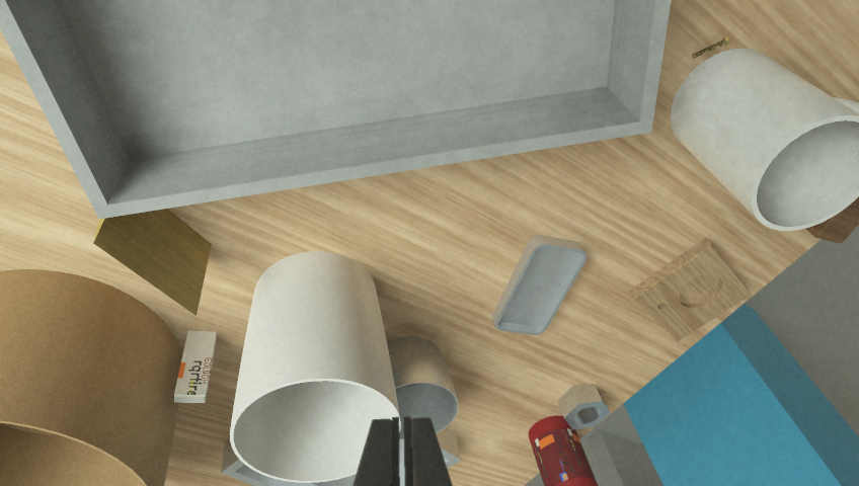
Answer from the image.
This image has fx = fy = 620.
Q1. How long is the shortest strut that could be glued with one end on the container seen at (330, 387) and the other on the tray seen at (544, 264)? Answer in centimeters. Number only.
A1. 9.6

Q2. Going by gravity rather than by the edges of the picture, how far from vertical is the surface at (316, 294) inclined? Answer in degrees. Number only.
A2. 3

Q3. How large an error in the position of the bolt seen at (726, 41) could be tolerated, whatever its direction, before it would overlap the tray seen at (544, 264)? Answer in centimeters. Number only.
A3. 15.0

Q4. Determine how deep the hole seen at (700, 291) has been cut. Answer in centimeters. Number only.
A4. 0.5

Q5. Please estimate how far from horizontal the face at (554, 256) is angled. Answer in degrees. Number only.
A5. 0

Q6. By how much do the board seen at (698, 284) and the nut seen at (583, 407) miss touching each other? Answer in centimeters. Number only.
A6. 8.4

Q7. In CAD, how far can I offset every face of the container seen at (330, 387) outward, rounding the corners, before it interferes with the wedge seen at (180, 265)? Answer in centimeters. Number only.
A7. 3.8

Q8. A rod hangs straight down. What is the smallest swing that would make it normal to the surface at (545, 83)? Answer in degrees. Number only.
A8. 0

